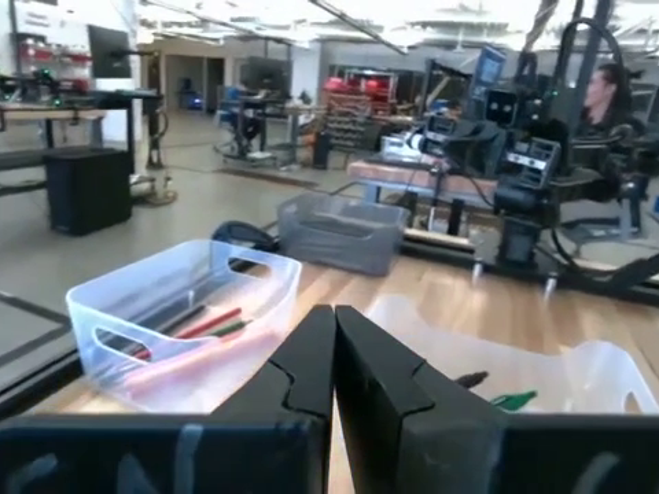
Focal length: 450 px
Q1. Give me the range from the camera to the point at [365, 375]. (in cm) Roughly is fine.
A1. 8 centimeters

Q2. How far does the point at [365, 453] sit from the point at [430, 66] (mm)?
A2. 3360 millimeters

